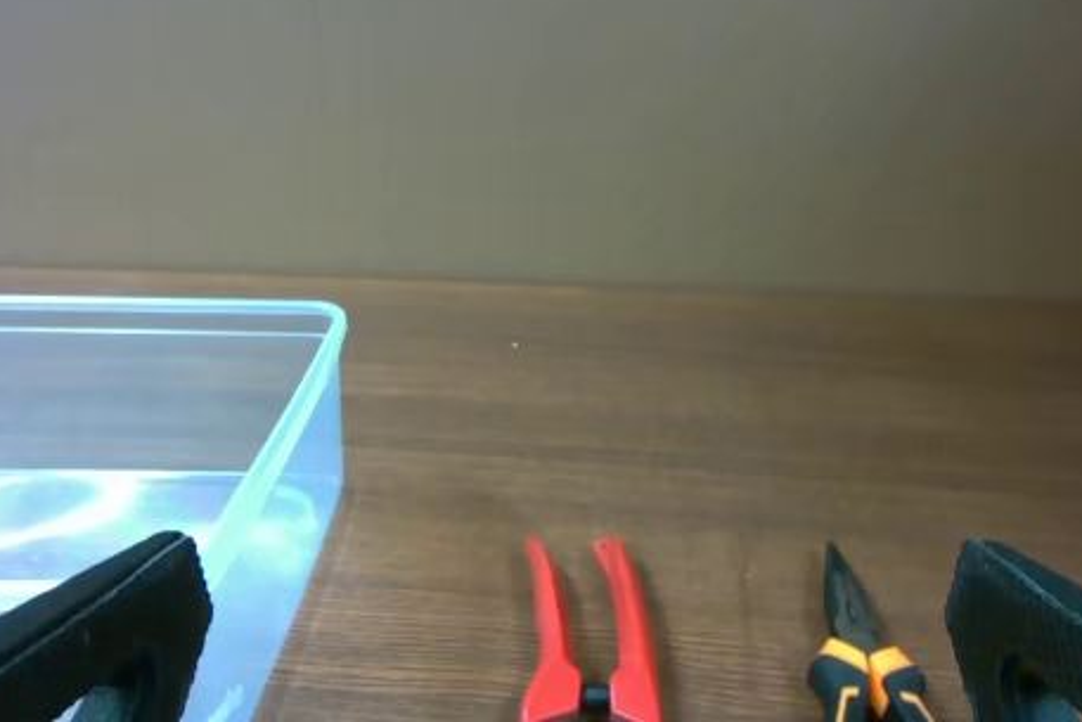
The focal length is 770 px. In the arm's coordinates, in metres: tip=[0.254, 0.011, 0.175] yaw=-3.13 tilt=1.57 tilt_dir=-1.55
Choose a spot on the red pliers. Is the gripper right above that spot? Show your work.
Red pliers: at (552, 682)
Going straight down, the gripper lands: below the image
Error right in the image ~ -0.006 m
Error up in the image ~ 0.121 m
Image right, in the arm's axes = (cos(yaw), sin(yaw)) = (cos(-3.13), sin(-3.13)) = (-1.000, -0.012)
Image up, in the arm's axes = (-sin(yaw), cos(yaw)) = (0.012, -1.000)
Move = error right * image right + error up * image up = -0.006 * (-1.000, -0.012) + 0.121 * (0.012, -1.000) = (0.007, -0.121) m
New position = tip + move = (0.254, 0.011) + (0.007, -0.121) = (0.261, -0.110) m
Length of the move = sqrt(0.007**2 + (-0.121)**2) = 0.121 m
Lined up (within 0.02 m)? 0.121 >= 0.02, so no
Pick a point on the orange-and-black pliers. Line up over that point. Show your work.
Orange-and-black pliers: at (862, 675)
Going straight down, the gripper lands: below the image
Error right in the image ~ 0.107 m
Error up in the image ~ 0.124 m
Image right, in the arm's axes = (cos(yaw), sin(yaw)) = (cos(-3.13), sin(-3.13)) = (-1.000, -0.012)
Image up, in the arm's axes = (-sin(yaw), cos(yaw)) = (0.012, -1.000)
Move = error right * image right + error up * image up = 0.107 * (-1.000, -0.012) + 0.124 * (0.012, -1.000) = (-0.106, -0.125) m
New position = tip + move = (0.254, 0.011) + (-0.106, -0.125) = (0.148, -0.114) m
Length of the move = sqrt((-0.106)**2 + (-0.125)**2) = 0.164 m
Lined up to begin with (within 0.02 m)? 0.164 >= 0.02, so no
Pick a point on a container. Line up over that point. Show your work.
Container: at (58, 424)
Going straight down, the gripper lands: below the image
Error right in the image ~ -0.265 m
Error up in the image ~ 0.250 m
Image right, in the arm's axes = (cos(yaw), sin(yaw)) = (cos(-3.13), sin(-3.13)) = (-1.000, -0.012)
Image up, in the arm's axes = (-sin(yaw), cos(yaw)) = (0.012, -1.000)
Move = error right * image right + error up * image up = -0.265 * (-1.000, -0.012) + 0.250 * (0.012, -1.000) = (0.268, -0.247) m
New position = tip + move = (0.254, 0.011) + (0.268, -0.247) = (0.522, -0.236) m
Length of the move = sqrt(0.268**2 + (-0.247)**2) = 0.364 m
Lined up to begin with (within 0.02 m)? 0.364 >= 0.02, so no
